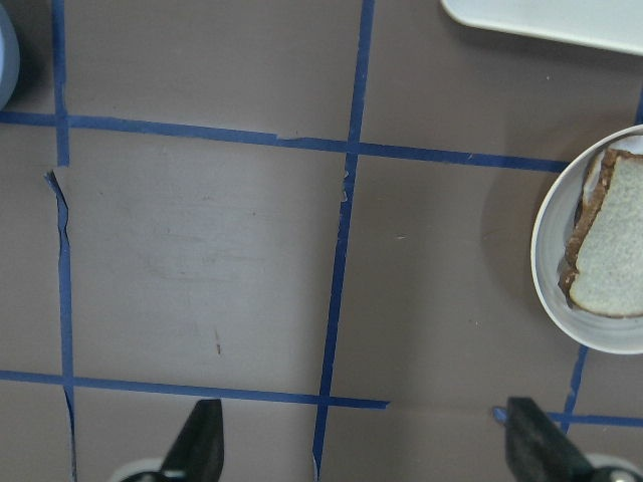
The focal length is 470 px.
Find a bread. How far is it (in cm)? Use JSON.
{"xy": [601, 280], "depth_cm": 40.4}
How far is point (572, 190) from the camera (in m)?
0.40
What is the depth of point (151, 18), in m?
0.37
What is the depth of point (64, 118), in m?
0.38
